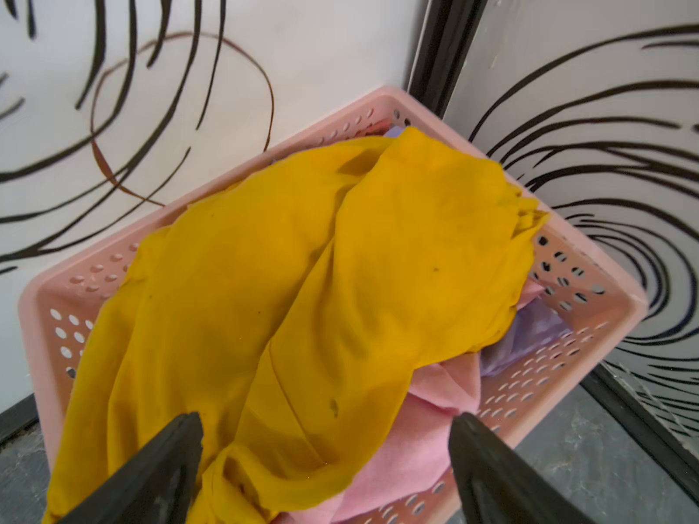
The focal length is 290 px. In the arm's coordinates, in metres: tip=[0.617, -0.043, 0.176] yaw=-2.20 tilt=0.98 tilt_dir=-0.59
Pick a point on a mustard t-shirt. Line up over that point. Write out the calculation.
Mustard t-shirt: pixel (300, 281)
Where the gripper would land: (332, 431)
Error right in the picture: about -0.016 m
Error up in the picture: about 0.064 m
Picture right, in the arm's axes = (cos(yaw), sin(yaw)) = (cos(-2.20), sin(-2.20)) = (-0.589, -0.808)
Picture up, in the arm's axes = (-sin(yaw), cos(yaw)) = (0.808, -0.589)
Move = error right * picture right + error up * picture up = -0.016 * (-0.589, -0.808) + 0.064 * (0.808, -0.589) = (0.061, -0.025) m
New position = tip + move = (0.617, -0.043) + (0.061, -0.025) = (0.678, -0.068) m
Length of the move = sqrt(0.061^2 + (-0.025)^2) = 0.066 m
Lined up before moving (within 0.02 m)? 0.066 >= 0.02, so no
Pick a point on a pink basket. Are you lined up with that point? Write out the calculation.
Pink basket: pixel (33, 344)
Where the gripper would land: (332, 431)
Error right in the picture: about -0.188 m
Error up in the picture: about 0.045 m
Picture right, in the arm's axes = (cos(yaw), sin(yaw)) = (cos(-2.20), sin(-2.20)) = (-0.589, -0.808)
Picture up, in the arm's axes = (-sin(yaw), cos(yaw)) = (0.808, -0.589)
Move = error right * picture right + error up * picture up = -0.188 * (-0.589, -0.808) + 0.045 * (0.808, -0.589) = (0.147, 0.125) m
New position = tip + move = (0.617, -0.043) + (0.147, 0.125) = (0.764, 0.082) m
Length of the move = sqrt(0.147^2 + 0.125^2) = 0.193 m
Lined up (within 0.02 m)? 0.193 >= 0.02, so no
